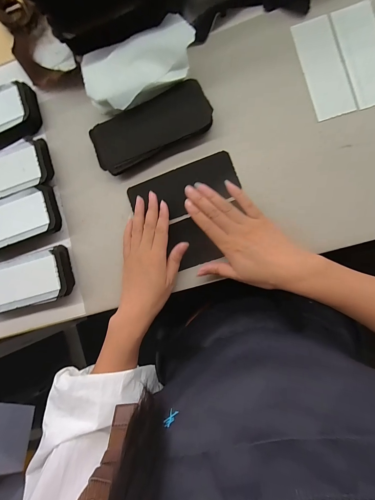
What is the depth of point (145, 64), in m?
0.343
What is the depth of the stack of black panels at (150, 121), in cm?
38.5
